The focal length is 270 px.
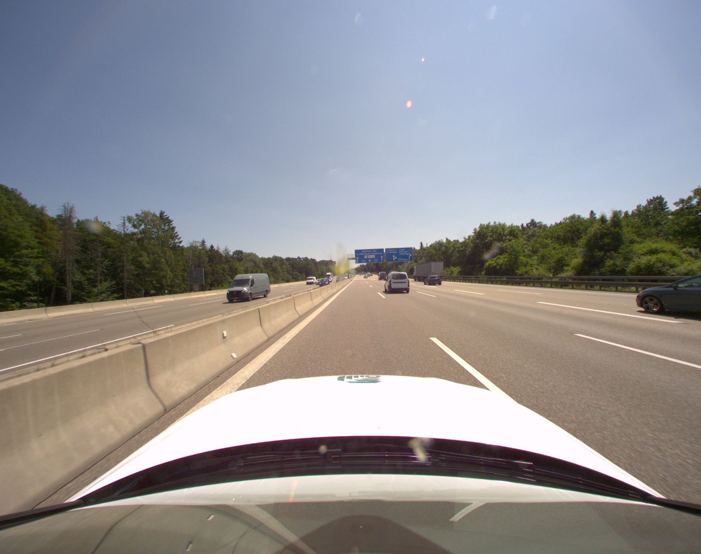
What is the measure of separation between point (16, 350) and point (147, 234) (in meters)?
63.0

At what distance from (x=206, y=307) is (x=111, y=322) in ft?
20.1

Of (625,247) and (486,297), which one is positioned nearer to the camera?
(486,297)

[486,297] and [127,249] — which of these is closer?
[486,297]

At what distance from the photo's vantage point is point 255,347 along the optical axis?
5710mm

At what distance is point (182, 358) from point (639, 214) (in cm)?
9810

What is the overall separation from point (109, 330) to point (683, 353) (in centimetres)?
1800

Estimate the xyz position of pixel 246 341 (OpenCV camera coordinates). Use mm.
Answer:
(-2137, 1316, 5558)

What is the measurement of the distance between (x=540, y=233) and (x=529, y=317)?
269ft

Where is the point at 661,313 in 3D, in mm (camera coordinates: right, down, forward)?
(10737, 1231, 8971)

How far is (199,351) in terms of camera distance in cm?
407

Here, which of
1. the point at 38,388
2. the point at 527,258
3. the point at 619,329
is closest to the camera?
the point at 38,388

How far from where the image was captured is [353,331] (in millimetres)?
7197

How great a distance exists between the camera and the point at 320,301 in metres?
15.2

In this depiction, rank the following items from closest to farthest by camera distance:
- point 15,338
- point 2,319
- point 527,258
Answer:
1. point 15,338
2. point 2,319
3. point 527,258

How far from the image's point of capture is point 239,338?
5.34m

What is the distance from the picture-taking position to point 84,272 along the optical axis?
47.0 meters

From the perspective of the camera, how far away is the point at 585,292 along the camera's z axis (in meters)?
18.8

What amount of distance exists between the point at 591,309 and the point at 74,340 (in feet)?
63.3

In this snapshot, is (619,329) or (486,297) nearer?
(619,329)

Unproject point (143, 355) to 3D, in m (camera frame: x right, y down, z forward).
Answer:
(-2.34, 0.88, 3.07)

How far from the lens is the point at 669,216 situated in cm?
6174

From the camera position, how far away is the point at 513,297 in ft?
53.3
